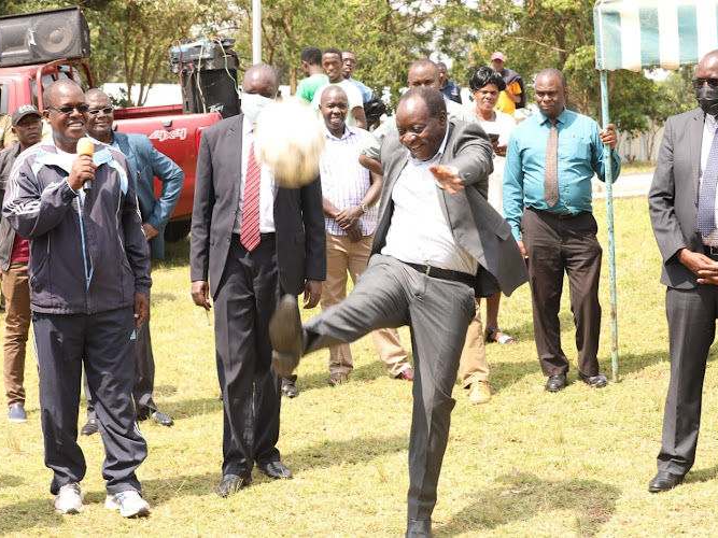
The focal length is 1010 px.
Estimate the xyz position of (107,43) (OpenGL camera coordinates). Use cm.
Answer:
(-593, 531, -2397)

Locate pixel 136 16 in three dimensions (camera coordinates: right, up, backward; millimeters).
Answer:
(-5770, 6537, -26345)

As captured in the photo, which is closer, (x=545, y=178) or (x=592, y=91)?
(x=545, y=178)

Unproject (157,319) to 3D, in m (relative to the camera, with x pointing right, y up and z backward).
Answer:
(-2.23, -0.55, -11.26)

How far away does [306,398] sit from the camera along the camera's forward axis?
8069 millimetres

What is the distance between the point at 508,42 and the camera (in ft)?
104

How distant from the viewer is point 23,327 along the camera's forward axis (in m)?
7.82

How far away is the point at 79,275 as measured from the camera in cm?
541

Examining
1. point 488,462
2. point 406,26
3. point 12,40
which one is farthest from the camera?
point 406,26

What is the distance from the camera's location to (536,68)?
3352 centimetres

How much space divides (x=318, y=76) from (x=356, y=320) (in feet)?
22.2

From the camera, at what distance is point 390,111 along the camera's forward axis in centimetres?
3022

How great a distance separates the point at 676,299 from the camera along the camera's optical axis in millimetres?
5649

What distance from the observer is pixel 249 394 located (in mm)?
5915

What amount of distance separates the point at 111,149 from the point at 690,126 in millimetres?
3211

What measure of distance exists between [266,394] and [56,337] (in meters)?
1.27

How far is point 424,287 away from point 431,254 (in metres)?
0.17

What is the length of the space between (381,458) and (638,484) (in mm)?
1616

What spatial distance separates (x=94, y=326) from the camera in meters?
5.52

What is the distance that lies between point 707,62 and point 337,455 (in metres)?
3.28

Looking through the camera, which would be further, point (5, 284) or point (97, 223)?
point (5, 284)

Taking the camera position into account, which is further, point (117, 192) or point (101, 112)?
point (101, 112)

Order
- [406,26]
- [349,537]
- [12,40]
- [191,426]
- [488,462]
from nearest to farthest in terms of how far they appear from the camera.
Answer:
[349,537]
[488,462]
[191,426]
[12,40]
[406,26]
